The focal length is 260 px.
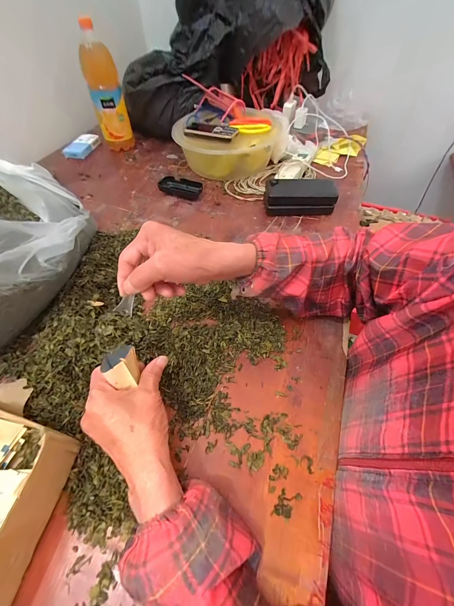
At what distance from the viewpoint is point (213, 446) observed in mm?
324

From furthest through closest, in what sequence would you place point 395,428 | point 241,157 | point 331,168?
1. point 331,168
2. point 241,157
3. point 395,428

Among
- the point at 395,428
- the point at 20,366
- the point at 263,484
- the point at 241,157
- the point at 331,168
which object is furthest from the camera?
the point at 331,168

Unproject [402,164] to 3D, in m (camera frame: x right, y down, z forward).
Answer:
(0.711, -0.559, 1.046)

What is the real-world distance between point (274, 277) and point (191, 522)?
9.77 inches

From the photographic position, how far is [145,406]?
0.272 meters

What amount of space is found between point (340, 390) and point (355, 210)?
1.427 ft

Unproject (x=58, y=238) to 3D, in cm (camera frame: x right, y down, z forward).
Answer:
(-22.9, -8.8, 35.1)

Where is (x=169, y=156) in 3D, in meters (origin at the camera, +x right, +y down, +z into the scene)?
(-0.174, -0.441, 0.778)

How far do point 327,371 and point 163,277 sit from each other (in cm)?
27.1

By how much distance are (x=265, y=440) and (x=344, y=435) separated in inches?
3.76

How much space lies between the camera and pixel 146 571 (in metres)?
0.196

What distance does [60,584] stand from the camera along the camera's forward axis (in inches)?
9.95

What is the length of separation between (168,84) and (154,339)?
706 millimetres

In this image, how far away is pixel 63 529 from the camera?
27.6 centimetres

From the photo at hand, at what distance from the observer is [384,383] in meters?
0.281

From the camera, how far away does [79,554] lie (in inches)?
10.45

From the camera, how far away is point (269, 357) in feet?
1.286

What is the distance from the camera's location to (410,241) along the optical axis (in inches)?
11.92

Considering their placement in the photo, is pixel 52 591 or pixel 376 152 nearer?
pixel 52 591

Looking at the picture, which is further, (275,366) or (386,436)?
(275,366)

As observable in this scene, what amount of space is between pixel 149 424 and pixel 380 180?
128.8 cm
